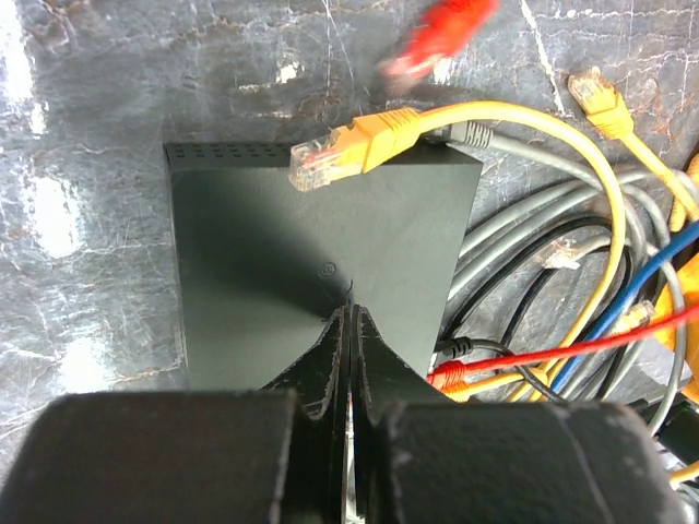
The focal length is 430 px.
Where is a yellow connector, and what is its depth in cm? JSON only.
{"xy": [353, 150], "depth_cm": 11.5}
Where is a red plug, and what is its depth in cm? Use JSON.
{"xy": [450, 24], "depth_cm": 14.1}
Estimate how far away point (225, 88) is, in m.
0.124
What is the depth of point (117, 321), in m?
0.146
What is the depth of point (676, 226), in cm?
28.1
